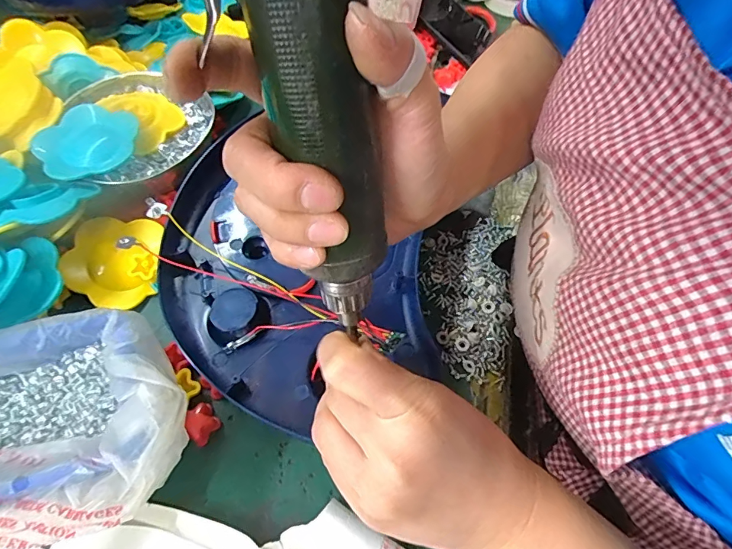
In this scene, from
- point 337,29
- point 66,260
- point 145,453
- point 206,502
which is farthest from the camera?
point 66,260

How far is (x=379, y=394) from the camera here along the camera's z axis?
0.545ft

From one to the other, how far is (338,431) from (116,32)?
530 millimetres

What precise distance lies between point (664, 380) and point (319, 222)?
0.133 metres

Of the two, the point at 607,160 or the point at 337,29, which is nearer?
the point at 337,29

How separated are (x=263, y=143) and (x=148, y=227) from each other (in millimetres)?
235

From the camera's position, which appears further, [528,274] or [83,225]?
[83,225]

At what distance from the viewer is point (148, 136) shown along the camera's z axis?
0.364 metres

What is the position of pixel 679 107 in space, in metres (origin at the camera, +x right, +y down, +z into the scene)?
(0.112, -0.060, 0.154)

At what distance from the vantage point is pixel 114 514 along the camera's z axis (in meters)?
0.206

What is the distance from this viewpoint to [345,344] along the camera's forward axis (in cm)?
17.3

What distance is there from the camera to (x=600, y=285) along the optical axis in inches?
6.77

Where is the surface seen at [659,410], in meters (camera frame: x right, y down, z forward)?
(0.101, 0.047, 0.149)

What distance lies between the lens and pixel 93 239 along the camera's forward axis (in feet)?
1.102

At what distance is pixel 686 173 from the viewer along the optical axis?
145 millimetres

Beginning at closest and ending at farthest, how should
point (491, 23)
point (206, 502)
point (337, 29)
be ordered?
point (337, 29) < point (206, 502) < point (491, 23)

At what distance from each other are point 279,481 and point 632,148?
26.3 centimetres

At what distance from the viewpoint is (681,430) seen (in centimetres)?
13.6

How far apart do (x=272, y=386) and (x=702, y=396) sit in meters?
0.221

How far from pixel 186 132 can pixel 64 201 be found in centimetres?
11.7

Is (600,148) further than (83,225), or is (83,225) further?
(83,225)

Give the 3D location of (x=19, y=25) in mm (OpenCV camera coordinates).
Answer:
(-315, -226, 392)

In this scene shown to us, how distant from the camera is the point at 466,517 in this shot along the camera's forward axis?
0.588 feet
